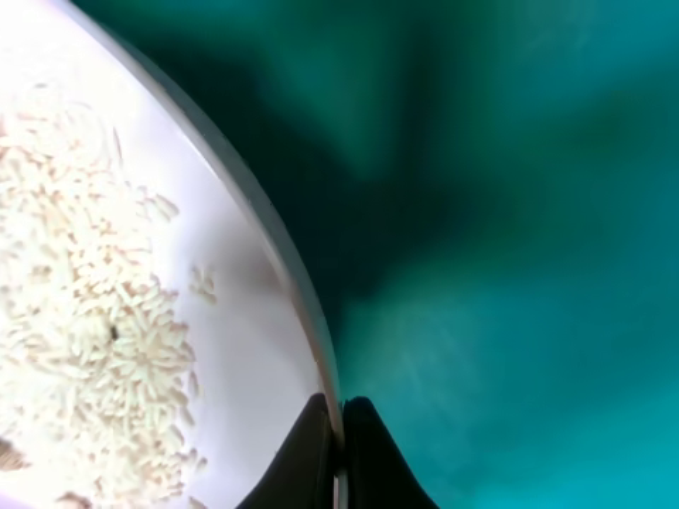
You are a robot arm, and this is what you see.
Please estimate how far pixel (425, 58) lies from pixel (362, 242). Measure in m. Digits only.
0.043

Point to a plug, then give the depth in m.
Not in the image.

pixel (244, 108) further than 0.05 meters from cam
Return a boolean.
True

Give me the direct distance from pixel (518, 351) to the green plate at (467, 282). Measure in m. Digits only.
Not visible.

